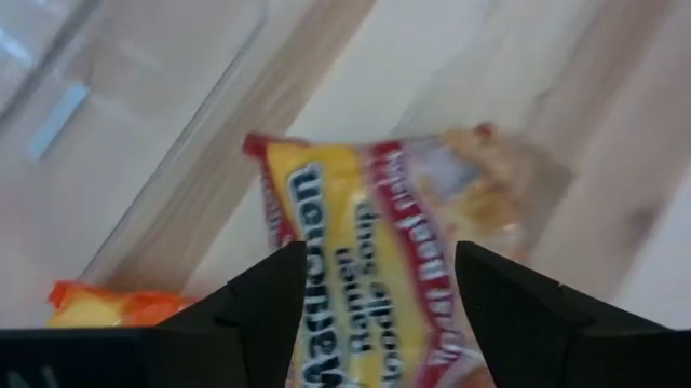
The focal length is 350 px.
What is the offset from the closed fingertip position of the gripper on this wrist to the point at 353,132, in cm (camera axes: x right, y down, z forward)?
(-0.7, -6.1, 11.5)

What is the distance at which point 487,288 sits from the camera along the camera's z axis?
8.6 cm

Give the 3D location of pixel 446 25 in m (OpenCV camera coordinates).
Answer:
(0.066, -0.117, 0.234)

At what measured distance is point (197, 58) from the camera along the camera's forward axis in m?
0.23

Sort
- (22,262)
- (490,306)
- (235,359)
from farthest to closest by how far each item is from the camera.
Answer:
(22,262)
(490,306)
(235,359)

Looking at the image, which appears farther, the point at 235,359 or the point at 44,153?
the point at 44,153

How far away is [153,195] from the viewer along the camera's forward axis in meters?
0.22

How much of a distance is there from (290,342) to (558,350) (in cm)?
6.0

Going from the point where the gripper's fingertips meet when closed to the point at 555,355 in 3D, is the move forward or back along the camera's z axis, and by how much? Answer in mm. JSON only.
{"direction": "back", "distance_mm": 47}

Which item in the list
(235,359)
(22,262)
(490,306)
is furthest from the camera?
(22,262)

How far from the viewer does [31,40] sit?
22.5cm

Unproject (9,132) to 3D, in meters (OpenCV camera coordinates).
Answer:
(-0.213, -0.041, 0.217)

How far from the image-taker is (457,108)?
22.7 cm

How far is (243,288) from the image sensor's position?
0.240 feet

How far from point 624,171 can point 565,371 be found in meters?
0.22

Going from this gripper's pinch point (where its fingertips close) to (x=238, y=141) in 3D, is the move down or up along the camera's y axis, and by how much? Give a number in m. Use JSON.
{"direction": "up", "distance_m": 0.055}

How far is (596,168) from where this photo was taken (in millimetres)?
222

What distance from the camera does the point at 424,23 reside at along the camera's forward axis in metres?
0.23

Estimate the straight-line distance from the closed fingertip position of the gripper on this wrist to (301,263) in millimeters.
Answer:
26

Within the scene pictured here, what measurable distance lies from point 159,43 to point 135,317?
0.17 metres

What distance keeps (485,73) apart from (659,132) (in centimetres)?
11.5

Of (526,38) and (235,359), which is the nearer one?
(235,359)

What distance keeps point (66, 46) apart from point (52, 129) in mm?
56

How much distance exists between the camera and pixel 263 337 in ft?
0.23

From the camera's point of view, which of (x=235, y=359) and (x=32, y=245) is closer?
(x=235, y=359)

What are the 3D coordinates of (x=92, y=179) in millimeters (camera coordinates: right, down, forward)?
(-159, -11, 215)

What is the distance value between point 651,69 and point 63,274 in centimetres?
37.4
